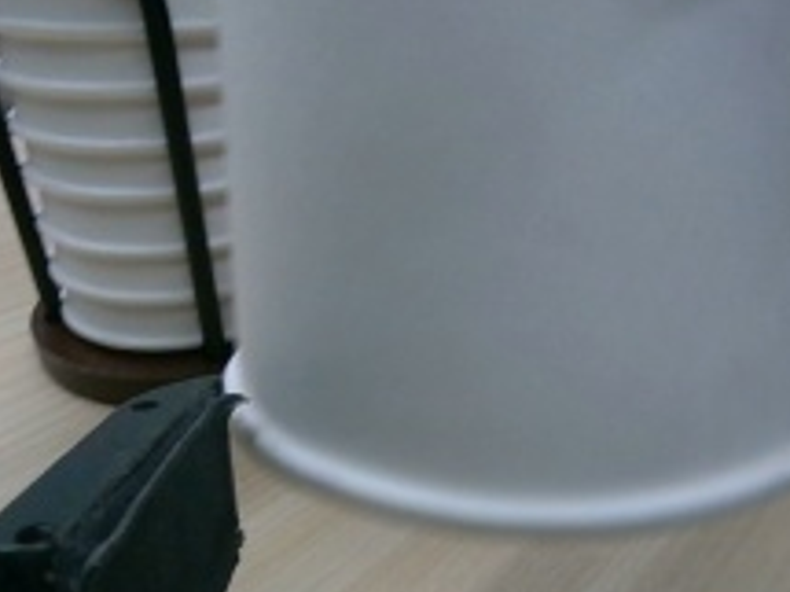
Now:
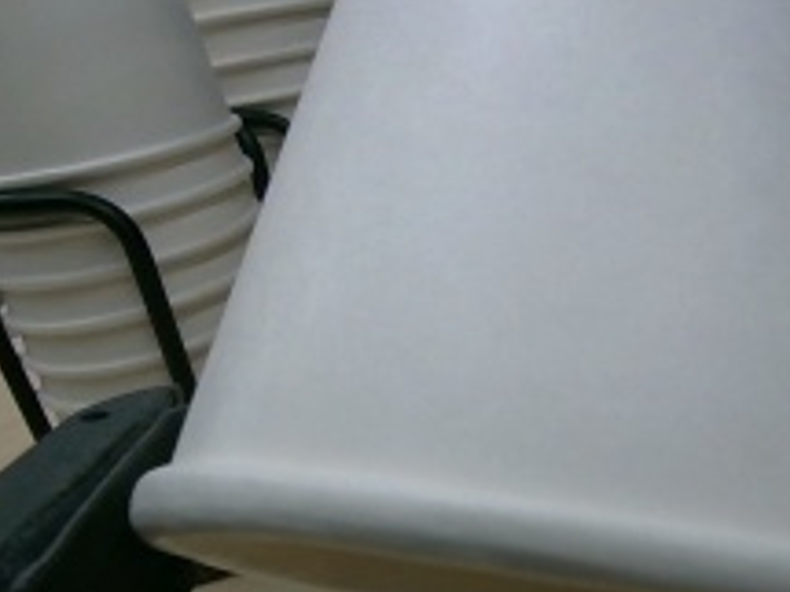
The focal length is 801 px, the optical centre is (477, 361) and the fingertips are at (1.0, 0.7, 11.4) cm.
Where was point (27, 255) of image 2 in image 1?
out of view
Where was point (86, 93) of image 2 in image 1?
out of view
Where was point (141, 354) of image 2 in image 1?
[143, 138]
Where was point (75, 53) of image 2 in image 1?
out of view
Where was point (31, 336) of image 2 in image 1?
[23, 96]
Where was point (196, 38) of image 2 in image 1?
out of view
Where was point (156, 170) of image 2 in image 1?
out of view
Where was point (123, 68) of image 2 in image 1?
out of view
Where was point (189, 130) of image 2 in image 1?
out of view
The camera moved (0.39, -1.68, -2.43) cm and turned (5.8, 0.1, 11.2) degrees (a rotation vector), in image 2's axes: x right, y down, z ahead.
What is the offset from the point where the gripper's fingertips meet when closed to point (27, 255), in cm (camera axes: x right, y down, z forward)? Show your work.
Match in image 1: out of view, so can't triangulate
Estimated depth ≈ 22.4 cm
Right of the camera = (x - centre x) × depth / focal length = (27 - 477) × 22.4 / 801 = -12.6 cm
Down from the camera = (y - centre y) × depth / focal length = (255 - 361) × 22.4 / 801 = -3.0 cm
From the fingertips = (right, down, depth) - fingertips = (-12.6, -3.0, 22.4) - (1.0, 0.7, 11.4) = (-13.6, -3.7, 11.0) cm
Between the fingers? no
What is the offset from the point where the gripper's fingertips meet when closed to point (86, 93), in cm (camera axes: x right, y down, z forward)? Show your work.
Match in image 1: out of view, so can't triangulate
Estimated depth ≈ 21.3 cm
Right of the camera = (x - centre x) × depth / focal length = (86 - 477) × 21.3 / 801 = -10.4 cm
Down from the camera = (y - centre y) × depth / focal length = (93 - 361) × 21.3 / 801 = -7.1 cm
From the fingertips = (right, down, depth) - fingertips = (-10.4, -7.1, 21.3) - (1.0, 0.7, 11.4) = (-11.4, -7.8, 9.9) cm
Between the fingers? no
